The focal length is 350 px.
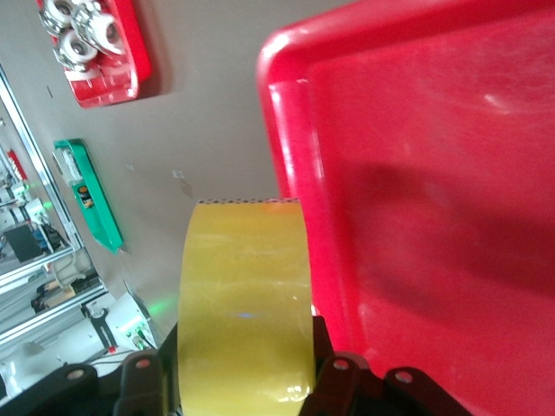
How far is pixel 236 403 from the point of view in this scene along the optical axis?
0.124m

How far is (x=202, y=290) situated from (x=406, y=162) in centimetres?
15.6

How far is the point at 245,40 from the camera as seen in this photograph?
0.290 m

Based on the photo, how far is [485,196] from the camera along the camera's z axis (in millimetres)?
194

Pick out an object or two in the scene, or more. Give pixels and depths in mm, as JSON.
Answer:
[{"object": "tray", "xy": [419, 171], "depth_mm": 218}, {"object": "tape", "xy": [245, 296], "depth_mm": 129}]

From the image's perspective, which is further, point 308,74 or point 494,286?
point 308,74

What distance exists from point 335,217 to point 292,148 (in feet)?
0.230

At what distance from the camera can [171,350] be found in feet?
0.416

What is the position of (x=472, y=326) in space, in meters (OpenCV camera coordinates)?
(0.132, 0.081, 0.234)

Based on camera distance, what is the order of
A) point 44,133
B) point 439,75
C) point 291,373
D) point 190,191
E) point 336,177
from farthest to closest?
point 44,133 > point 190,191 > point 336,177 > point 439,75 > point 291,373

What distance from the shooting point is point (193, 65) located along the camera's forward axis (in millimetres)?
362

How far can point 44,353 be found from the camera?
1.047 metres

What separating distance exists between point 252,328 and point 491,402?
8.87 inches

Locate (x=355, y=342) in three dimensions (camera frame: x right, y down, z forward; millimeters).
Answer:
(77, 133, 342)

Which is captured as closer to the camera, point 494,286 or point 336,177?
point 494,286

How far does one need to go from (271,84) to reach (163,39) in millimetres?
213

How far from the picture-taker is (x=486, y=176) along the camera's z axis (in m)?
0.189

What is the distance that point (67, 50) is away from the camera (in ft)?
1.675
